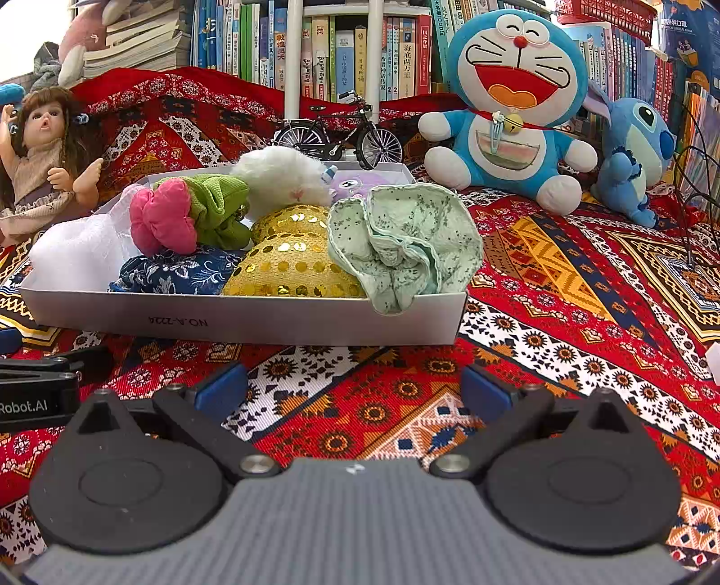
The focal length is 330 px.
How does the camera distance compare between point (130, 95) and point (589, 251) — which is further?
point (130, 95)

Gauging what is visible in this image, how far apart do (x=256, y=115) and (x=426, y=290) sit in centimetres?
40.4

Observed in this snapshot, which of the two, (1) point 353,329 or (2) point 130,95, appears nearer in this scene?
(1) point 353,329

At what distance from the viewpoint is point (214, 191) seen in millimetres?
183

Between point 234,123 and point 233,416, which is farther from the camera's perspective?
point 234,123

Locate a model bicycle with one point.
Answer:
[340,133]

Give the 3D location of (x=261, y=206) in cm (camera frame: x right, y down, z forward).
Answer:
(-6.6, -5.7, 22.3)

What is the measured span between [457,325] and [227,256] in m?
0.139

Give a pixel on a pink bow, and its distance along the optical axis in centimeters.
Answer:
(164, 221), 16.3 centimeters

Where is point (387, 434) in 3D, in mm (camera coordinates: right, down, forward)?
(13, 61, 130)

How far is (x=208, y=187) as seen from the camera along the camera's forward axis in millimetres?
182

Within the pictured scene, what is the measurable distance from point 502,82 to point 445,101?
12.1cm

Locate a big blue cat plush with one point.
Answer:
(513, 99)

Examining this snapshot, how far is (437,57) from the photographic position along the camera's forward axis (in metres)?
0.393

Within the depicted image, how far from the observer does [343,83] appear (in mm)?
434

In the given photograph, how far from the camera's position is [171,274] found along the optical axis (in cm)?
16.4

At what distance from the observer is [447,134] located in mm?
368

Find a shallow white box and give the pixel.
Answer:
[252, 317]

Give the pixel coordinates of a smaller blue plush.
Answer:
(635, 152)

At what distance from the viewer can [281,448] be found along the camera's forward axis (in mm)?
123

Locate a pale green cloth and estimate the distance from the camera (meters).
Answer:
[405, 243], 0.151 meters

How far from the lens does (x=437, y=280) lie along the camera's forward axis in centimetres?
15.7

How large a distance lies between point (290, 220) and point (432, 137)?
0.258 m
